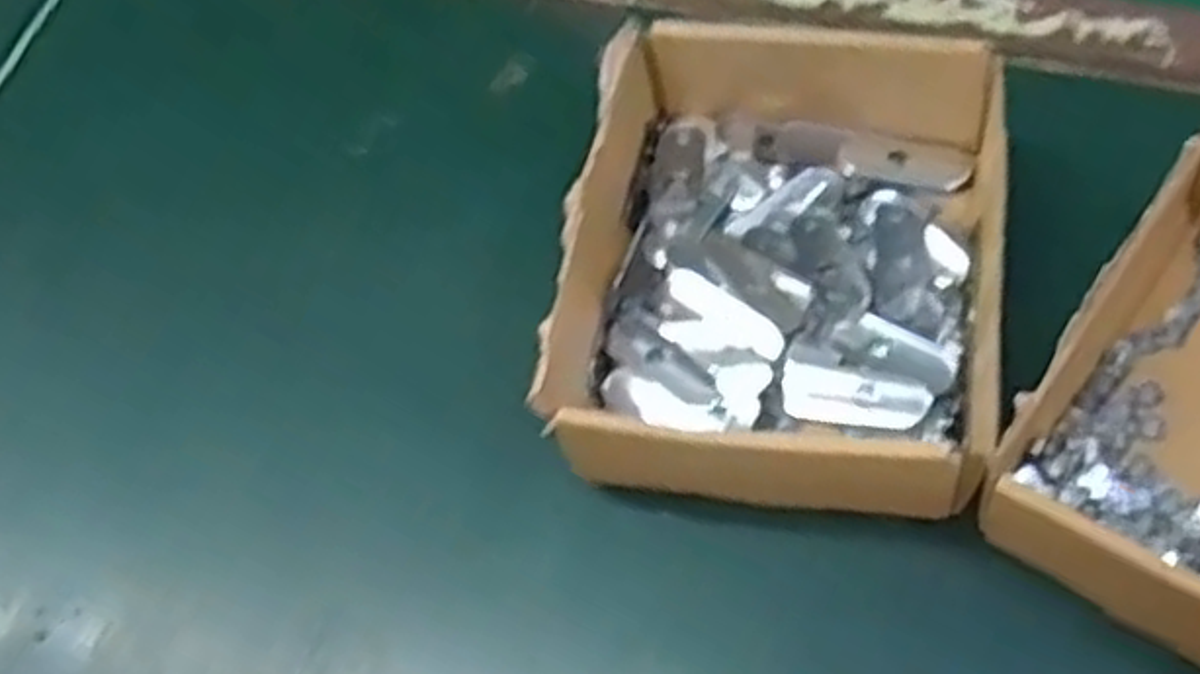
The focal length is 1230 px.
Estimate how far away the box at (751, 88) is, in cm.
43.8
